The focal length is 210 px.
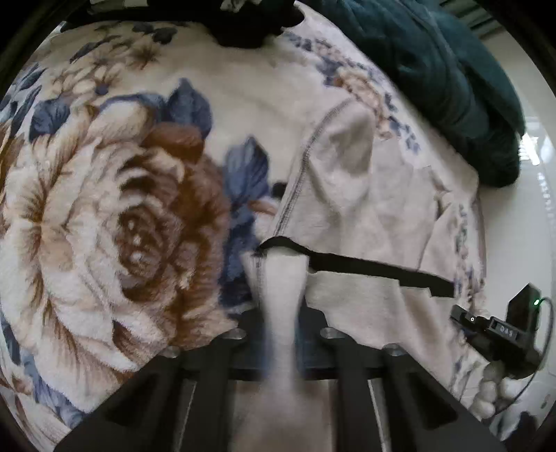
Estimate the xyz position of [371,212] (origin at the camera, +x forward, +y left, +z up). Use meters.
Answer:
(0.173, -0.080, 0.019)

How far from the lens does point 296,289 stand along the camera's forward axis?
0.118m

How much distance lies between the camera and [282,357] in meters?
0.103

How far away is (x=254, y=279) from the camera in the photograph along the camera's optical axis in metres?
0.117

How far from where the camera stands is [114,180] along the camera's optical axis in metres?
0.089

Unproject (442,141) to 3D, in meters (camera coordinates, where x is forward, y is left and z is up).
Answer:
(0.336, -0.359, 0.204)

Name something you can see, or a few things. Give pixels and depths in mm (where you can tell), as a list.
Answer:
- dark teal blanket (444, 70)
- small cream garment (365, 208): 170 mm
- flowered blanket (104, 216): 84 mm
- black waistband (365, 267): 160 mm

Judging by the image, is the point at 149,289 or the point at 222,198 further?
the point at 222,198

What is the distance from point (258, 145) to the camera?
13.8cm

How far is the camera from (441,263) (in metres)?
0.235

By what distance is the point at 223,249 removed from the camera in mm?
116

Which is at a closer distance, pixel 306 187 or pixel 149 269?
pixel 149 269

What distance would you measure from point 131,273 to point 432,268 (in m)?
0.303

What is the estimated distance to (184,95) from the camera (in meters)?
0.116

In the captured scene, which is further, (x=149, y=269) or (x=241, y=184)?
(x=241, y=184)

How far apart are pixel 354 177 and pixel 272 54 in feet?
0.491

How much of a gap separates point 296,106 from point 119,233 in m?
0.162
